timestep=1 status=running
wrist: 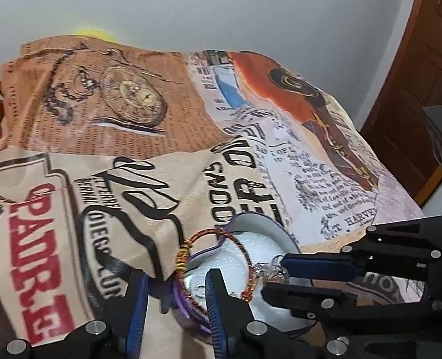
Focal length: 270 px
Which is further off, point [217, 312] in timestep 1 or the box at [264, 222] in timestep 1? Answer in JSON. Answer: {"answer": "box at [264, 222] in timestep 1"}
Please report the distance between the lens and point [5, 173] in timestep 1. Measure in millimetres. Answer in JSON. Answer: {"answer_mm": 261}
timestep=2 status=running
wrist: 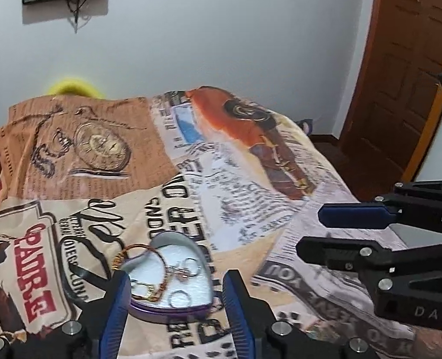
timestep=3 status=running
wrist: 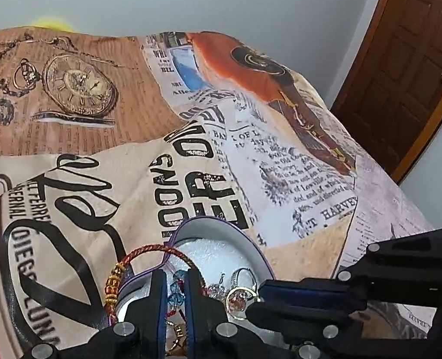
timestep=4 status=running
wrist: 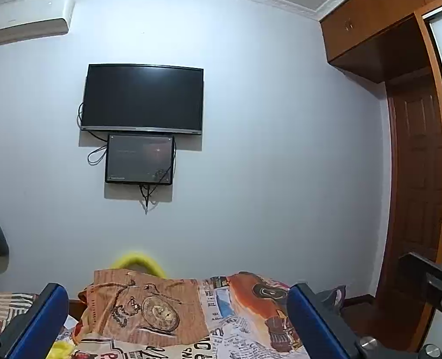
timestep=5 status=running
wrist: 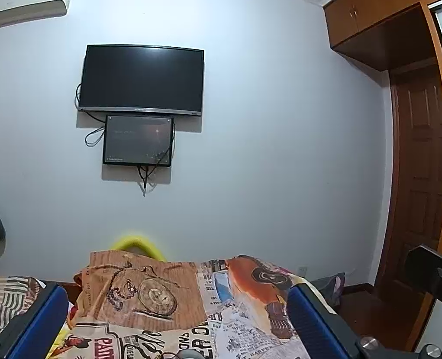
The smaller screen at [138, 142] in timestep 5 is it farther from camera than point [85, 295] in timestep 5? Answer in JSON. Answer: {"answer": true}
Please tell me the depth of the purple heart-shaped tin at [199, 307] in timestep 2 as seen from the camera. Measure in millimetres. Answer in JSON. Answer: {"answer_mm": 226}
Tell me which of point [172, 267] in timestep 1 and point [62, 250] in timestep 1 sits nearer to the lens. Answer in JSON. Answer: {"answer": "point [62, 250] in timestep 1"}
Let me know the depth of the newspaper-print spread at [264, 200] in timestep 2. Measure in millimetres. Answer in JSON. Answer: {"answer_mm": 387}
